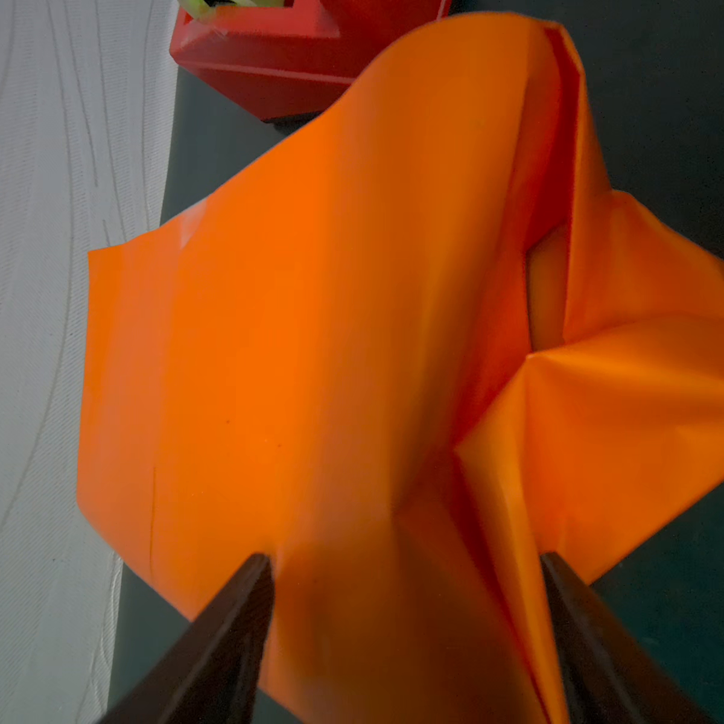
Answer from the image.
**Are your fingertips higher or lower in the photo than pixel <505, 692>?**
higher

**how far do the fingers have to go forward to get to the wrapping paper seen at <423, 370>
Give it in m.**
around 0.009 meters

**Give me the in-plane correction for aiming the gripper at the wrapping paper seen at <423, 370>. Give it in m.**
0.004 meters to the right, then 0.048 meters up

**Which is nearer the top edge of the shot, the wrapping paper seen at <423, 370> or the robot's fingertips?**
the wrapping paper seen at <423, 370>

